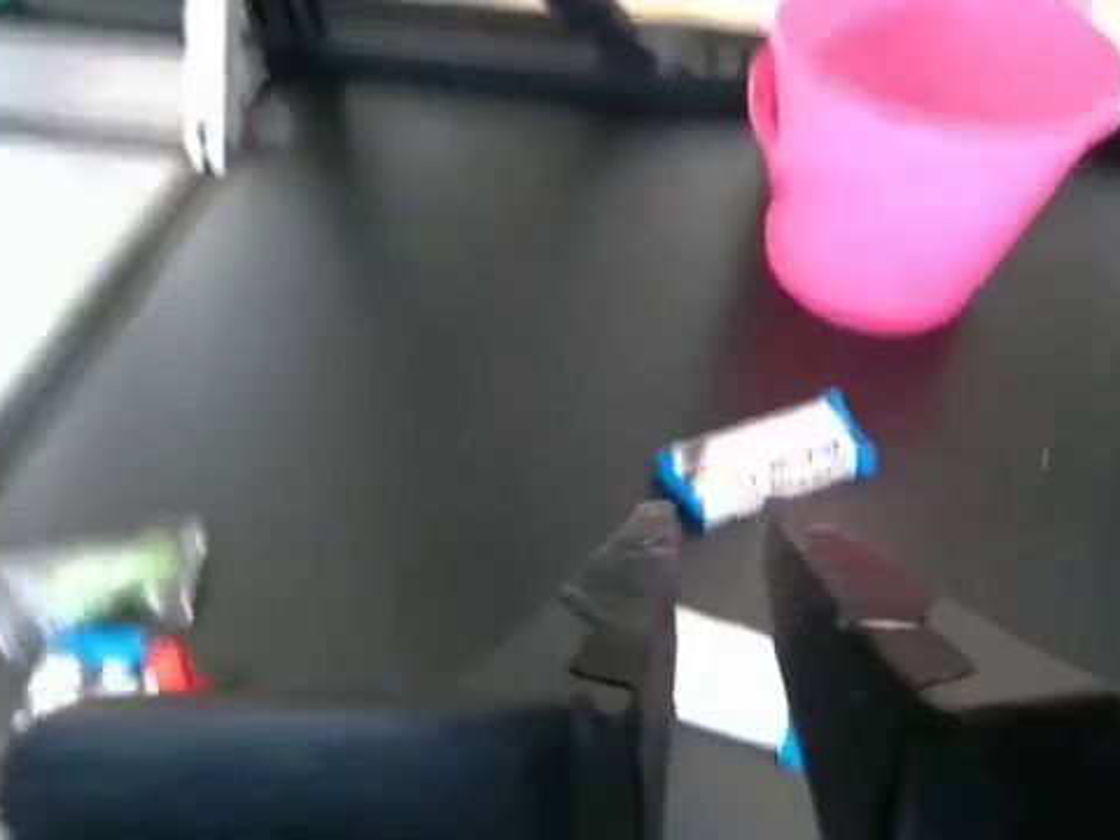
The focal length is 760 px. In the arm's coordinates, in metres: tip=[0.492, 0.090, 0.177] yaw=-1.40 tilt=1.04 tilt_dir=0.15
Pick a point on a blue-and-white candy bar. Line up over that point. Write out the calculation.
Blue-and-white candy bar: at (796, 451)
Where the gripper would land: (658, 809)
Gap right in the image ≈ 0.058 m
Gap up in the image ≈ 0.133 m
Image right, in the arm's axes = (cos(yaw), sin(yaw)) = (cos(-1.40), sin(-1.40)) = (0.170, -0.985)
Image up, in the arm's axes = (-sin(yaw), cos(yaw)) = (0.985, 0.170)
Move = gap right × image right + gap up × image up = 0.058 × (0.170, -0.985) + 0.133 × (0.985, 0.170) = (0.141, -0.035) m
New position = tip + move = (0.492, 0.090) + (0.141, -0.035) = (0.633, 0.055) m
Distance to move = √(0.141² + (-0.035)²) = 0.145 m
Lined up before the move (within 0.02 m)? 0.145 ≥ 0.02, so no
